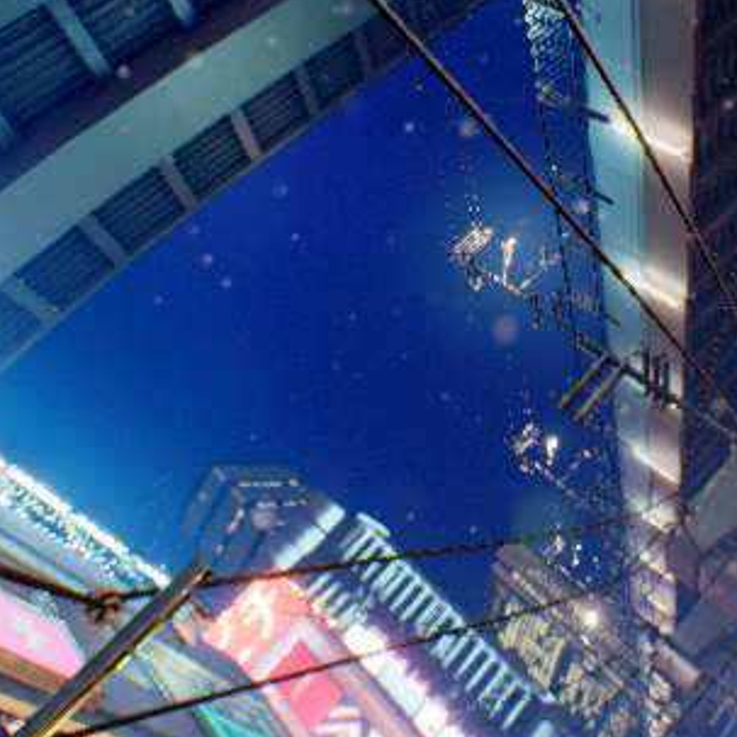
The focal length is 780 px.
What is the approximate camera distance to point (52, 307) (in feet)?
83.1

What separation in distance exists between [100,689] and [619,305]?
15.2 meters

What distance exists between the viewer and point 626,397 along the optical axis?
24.5 meters

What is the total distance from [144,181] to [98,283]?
355 centimetres

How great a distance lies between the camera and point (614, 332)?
71.8ft

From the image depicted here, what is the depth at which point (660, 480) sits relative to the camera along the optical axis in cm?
2747

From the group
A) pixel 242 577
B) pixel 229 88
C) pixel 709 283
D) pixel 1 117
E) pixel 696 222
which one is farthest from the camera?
pixel 229 88

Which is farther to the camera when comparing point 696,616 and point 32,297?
point 696,616

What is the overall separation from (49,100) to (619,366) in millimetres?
16516

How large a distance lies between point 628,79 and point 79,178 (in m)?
15.0

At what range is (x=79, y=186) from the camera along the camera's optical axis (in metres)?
21.8

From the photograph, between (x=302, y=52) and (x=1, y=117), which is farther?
(x=302, y=52)

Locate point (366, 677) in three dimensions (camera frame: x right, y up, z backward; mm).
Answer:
(449, -17982, -52726)

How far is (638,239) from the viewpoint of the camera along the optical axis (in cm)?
1749

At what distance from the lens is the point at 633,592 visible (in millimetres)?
40997

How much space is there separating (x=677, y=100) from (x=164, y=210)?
17813 millimetres

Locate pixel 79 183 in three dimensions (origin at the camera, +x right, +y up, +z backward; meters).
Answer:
(-7.64, 5.20, -21.75)

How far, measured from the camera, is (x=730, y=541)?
27639mm

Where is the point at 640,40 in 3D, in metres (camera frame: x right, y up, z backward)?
(4.94, 5.96, -12.75)

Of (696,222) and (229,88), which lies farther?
(229,88)

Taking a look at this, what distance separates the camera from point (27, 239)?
2188 centimetres

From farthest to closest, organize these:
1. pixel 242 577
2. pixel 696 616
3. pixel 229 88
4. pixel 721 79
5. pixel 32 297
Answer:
pixel 696 616 > pixel 32 297 > pixel 229 88 > pixel 721 79 > pixel 242 577

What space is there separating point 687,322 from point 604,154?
5.35 metres
